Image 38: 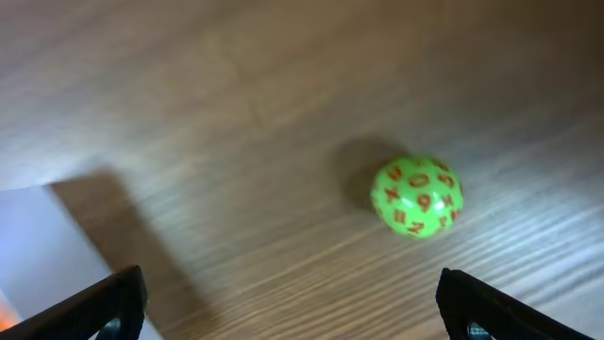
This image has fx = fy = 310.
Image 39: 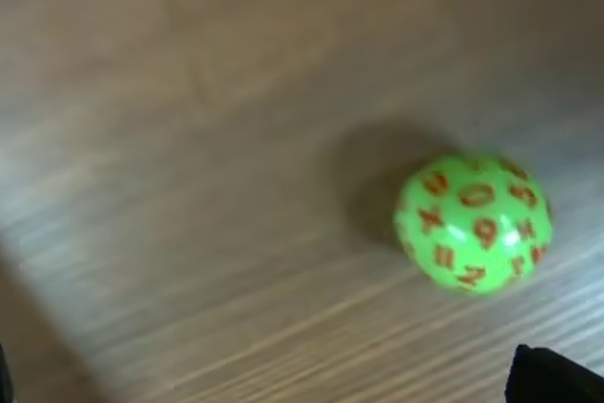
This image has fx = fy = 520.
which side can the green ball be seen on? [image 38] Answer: Right
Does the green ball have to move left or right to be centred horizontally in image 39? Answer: Left
